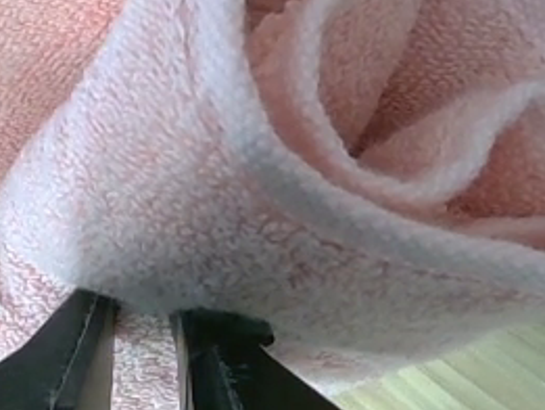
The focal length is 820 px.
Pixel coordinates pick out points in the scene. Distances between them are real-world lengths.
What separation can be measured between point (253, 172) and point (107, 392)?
2.35 inches

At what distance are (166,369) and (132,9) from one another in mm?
66

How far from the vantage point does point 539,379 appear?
146 millimetres

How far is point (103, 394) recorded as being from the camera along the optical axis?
12.8 centimetres

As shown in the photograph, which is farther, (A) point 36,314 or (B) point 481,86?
(A) point 36,314

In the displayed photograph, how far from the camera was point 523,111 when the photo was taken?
0.112m

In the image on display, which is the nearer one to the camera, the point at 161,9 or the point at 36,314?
the point at 161,9

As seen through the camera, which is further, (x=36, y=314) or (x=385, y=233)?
(x=36, y=314)

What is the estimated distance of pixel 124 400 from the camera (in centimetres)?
15.1

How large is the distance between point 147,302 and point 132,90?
3.6cm

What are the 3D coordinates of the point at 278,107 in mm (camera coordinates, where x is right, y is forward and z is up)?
(0, 100, 12)

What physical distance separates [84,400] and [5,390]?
0.038 feet

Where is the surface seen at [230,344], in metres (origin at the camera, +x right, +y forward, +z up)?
(-0.006, 0.109, -0.018)

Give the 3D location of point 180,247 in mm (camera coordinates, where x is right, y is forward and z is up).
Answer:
(-13, 111, -6)

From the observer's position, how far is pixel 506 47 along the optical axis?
0.373ft

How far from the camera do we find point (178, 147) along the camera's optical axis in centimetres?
10.1

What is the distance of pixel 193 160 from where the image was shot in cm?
10.0

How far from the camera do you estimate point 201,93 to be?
96 millimetres

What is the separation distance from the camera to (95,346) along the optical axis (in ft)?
0.371

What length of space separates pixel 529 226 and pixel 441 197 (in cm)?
1.7

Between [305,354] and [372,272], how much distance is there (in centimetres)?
2.7
